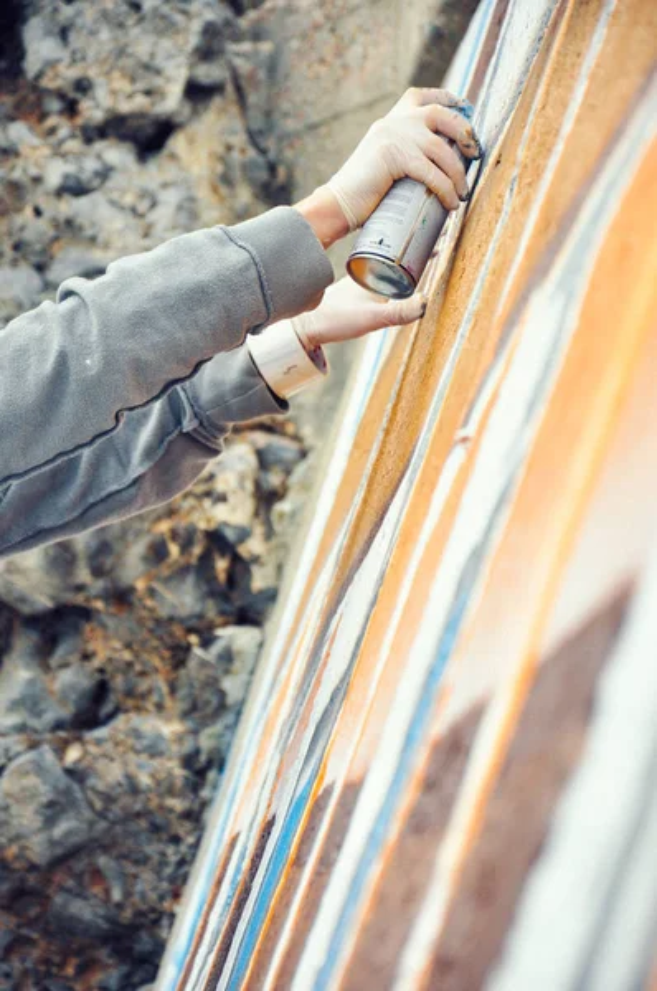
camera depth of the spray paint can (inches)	38.9
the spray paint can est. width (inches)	2.2
